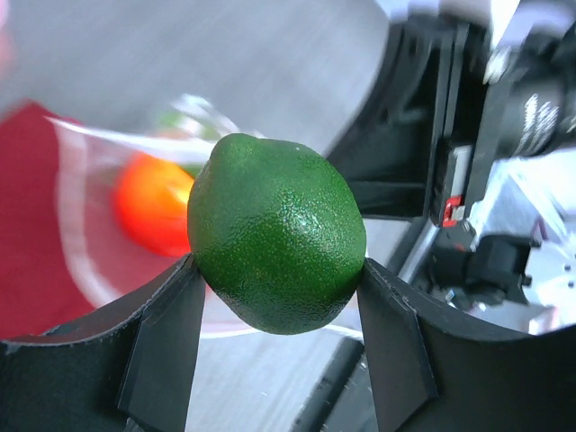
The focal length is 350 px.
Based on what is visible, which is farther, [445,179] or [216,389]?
[216,389]

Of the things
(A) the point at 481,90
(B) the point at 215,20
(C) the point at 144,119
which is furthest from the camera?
(B) the point at 215,20

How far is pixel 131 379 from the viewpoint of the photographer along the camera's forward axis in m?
0.07

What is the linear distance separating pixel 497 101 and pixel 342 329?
0.38 m

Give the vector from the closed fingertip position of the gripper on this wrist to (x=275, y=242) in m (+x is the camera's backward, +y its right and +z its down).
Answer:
(0.042, -0.001, -0.011)

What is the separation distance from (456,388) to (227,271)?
0.07 m

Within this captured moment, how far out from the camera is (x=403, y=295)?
0.319ft

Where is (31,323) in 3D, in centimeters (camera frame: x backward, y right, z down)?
(-29.4, -21.7, 8.9)

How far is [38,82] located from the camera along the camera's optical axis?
333 millimetres

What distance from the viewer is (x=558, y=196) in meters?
0.69

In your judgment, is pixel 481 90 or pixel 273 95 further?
pixel 273 95

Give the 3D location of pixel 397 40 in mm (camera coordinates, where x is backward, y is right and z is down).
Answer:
(-176, 55, -89)

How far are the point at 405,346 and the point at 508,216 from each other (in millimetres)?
668

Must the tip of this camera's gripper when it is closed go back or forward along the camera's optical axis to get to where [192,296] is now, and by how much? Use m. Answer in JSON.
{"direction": "back", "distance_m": 0.028}

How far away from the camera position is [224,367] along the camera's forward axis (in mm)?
395

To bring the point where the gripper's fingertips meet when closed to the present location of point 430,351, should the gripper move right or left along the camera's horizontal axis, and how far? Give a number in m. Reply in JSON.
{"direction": "right", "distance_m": 0.033}

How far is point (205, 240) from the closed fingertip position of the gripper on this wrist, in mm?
43

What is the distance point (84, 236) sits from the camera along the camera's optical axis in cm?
31.2

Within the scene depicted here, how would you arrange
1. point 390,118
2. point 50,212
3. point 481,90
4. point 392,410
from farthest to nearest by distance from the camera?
point 50,212
point 390,118
point 481,90
point 392,410

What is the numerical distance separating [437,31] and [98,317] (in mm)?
166

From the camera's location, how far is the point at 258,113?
433 millimetres

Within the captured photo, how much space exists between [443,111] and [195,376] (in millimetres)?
356

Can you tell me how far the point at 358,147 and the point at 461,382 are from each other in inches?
5.60

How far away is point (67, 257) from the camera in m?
0.31

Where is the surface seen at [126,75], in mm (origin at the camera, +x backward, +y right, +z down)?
(-368, -171, -150)

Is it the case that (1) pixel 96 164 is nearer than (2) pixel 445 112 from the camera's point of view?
No

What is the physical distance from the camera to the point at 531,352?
4.5 cm
